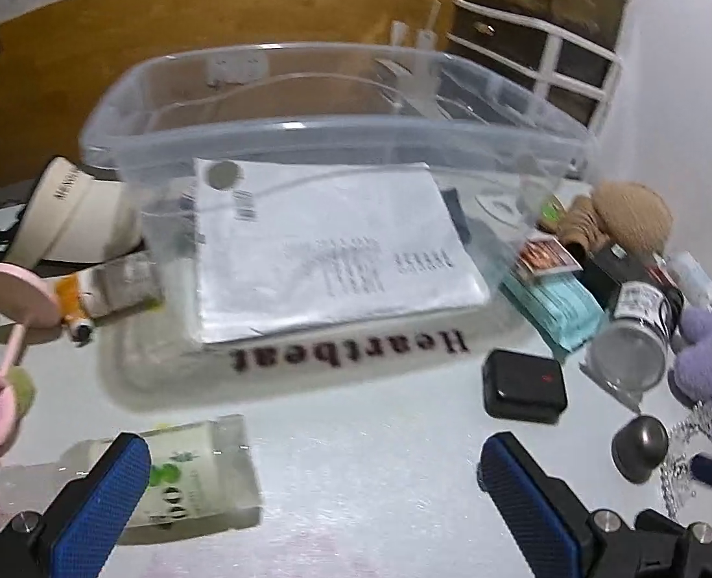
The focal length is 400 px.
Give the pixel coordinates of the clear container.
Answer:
(335,137)

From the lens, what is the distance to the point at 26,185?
2.906 feet

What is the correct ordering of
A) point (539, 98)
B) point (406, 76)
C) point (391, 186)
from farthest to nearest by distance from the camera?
point (406, 76) → point (539, 98) → point (391, 186)

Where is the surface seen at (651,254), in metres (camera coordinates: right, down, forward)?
(0.474, -0.066, 0.506)

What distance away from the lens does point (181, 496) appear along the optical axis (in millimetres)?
194

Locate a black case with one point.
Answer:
[523,385]

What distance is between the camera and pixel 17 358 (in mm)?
284

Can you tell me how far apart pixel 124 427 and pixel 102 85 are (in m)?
1.032

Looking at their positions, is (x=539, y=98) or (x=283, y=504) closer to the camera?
(x=283, y=504)

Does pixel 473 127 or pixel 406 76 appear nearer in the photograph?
pixel 473 127

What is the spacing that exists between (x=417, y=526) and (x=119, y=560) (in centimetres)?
21.4

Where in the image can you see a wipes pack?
(193, 481)

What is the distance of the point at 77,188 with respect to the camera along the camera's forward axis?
0.367 m

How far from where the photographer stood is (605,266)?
0.404 metres

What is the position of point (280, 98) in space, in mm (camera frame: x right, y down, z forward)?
(-80, -217, 409)

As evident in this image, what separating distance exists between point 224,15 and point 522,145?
95.9 centimetres

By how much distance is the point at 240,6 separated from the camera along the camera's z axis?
815 millimetres

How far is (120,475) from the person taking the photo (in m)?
0.080

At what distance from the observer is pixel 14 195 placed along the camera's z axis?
2.777ft

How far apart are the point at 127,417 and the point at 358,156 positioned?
263 millimetres

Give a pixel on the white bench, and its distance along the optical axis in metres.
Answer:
(349, 501), 0.253 metres
